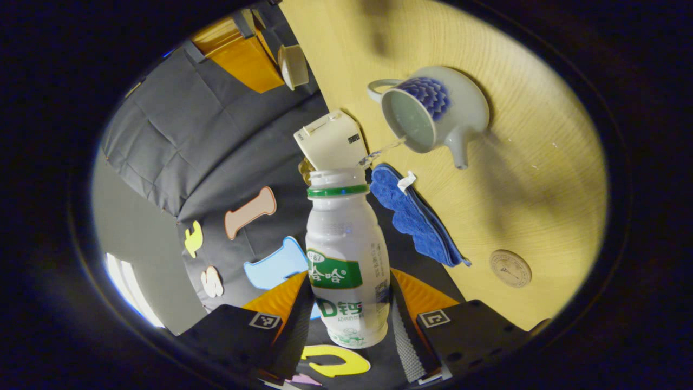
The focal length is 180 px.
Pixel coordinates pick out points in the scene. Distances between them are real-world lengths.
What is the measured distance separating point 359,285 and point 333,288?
16mm

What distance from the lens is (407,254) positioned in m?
0.535

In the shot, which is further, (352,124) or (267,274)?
(267,274)

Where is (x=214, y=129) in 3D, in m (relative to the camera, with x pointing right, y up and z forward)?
(-0.718, 0.422, 0.652)

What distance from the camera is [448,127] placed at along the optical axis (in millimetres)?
102

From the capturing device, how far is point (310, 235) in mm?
99

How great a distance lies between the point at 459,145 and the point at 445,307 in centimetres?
12.4

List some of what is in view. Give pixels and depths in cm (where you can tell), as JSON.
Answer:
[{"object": "white water bottle", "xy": [346, 254]}, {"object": "round wooden coaster", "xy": [510, 268]}, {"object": "lid", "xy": [293, 65]}, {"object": "open white-and-blue teapot", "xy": [455, 108], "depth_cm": 9.4}]

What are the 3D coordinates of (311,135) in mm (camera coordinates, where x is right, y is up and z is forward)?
(-97, 187, 418)

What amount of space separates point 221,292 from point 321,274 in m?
0.946

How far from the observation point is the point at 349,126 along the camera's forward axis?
416 mm

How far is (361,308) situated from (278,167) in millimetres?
730

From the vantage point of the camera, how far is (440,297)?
0.081 m

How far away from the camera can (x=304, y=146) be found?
0.415 m

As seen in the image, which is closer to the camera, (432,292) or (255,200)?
(432,292)

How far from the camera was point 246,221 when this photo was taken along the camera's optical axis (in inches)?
26.52

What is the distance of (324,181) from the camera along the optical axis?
0.316 feet

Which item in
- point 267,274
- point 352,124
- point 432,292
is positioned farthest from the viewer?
point 267,274
